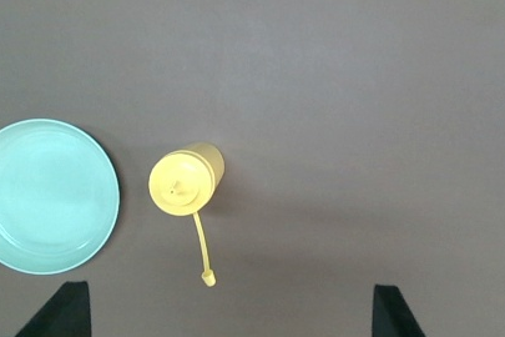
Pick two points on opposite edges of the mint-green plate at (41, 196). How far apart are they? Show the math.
Physical span ~ 19.8 cm
Opposite edges: (41, 119), (41, 273)
Apparent span = 273 - 119 = 154 px
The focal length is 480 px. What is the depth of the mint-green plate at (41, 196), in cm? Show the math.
Distance = focal length * physical span / apparent span = 480 * 19.8 / 154 = 61.7 cm
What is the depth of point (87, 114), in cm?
63.4
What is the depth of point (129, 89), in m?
0.633
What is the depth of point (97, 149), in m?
0.616
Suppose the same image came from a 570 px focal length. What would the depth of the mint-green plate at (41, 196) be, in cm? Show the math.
Distance = focal length * physical span / apparent span = 570 * 19.8 / 154 = 73.3 cm
